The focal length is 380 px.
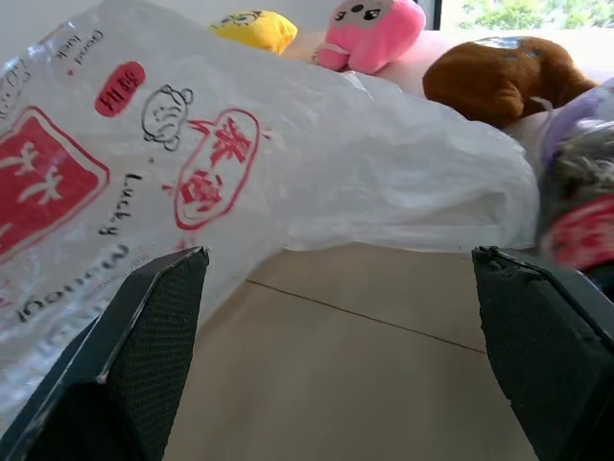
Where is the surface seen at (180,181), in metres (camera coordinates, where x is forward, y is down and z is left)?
(0.170, -0.022, 0.055)

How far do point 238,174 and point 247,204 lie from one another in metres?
0.01

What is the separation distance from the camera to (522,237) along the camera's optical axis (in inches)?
6.17

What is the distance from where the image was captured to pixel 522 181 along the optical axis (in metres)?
0.15

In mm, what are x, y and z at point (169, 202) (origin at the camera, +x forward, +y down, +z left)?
(169, -12, 59)

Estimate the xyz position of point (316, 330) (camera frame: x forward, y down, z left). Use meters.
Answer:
(0.147, 0.039, -0.006)

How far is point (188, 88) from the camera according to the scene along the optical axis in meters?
0.18

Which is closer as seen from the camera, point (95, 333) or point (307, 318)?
point (95, 333)

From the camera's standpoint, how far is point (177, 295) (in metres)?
0.08

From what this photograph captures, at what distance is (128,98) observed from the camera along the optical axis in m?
0.17

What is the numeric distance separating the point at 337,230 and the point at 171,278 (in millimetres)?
113

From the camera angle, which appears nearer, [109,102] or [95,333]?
[95,333]

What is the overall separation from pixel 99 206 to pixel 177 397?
0.12 meters

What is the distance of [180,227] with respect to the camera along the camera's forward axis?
0.553ft

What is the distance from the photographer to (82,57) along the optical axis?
0.567ft

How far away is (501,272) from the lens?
8.3cm

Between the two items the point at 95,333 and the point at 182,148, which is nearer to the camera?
the point at 95,333

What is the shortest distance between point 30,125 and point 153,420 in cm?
15.7

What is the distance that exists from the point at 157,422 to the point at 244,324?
0.288ft

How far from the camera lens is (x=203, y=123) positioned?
0.575 feet

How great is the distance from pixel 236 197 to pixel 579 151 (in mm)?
144
